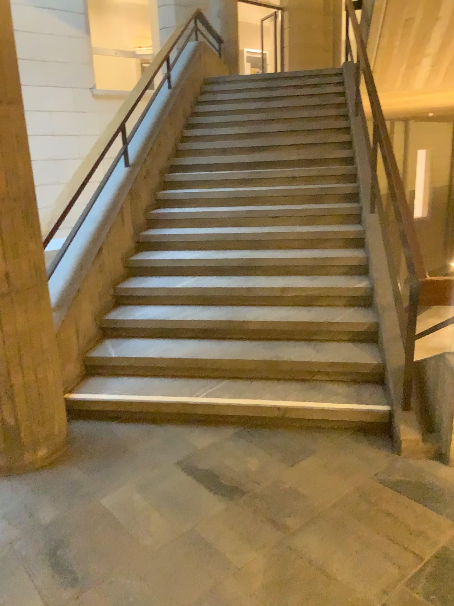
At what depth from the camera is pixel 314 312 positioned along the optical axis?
3537 mm

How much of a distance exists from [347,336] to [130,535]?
1.91m

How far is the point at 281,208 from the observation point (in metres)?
4.49

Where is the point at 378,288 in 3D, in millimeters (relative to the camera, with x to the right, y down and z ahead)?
(1097, -54, 3627)

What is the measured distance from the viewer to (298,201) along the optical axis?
453 cm

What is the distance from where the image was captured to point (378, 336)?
11.0 ft

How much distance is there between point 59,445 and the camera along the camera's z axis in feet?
8.88

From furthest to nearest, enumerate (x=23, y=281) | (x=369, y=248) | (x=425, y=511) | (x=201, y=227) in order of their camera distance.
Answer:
1. (x=201, y=227)
2. (x=369, y=248)
3. (x=23, y=281)
4. (x=425, y=511)

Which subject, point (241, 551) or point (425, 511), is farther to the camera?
point (425, 511)

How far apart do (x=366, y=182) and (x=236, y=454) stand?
8.21 ft

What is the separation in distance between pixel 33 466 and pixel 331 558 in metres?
1.54

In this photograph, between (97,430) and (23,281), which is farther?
(97,430)

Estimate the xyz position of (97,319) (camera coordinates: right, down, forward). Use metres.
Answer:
(-0.93, 0.17, 3.62)

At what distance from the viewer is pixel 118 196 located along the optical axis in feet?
13.7

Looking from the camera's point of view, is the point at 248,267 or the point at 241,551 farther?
the point at 248,267

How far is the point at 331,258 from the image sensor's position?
395cm

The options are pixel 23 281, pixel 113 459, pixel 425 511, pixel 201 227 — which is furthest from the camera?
pixel 201 227

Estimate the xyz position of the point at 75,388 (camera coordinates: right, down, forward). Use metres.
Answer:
(-0.98, 0.60, 3.28)

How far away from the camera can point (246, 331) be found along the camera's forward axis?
11.4 ft

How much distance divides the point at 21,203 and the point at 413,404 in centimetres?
222

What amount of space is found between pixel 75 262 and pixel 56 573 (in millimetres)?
1843

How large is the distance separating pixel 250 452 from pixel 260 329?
101 cm

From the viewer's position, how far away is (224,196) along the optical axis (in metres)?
4.74
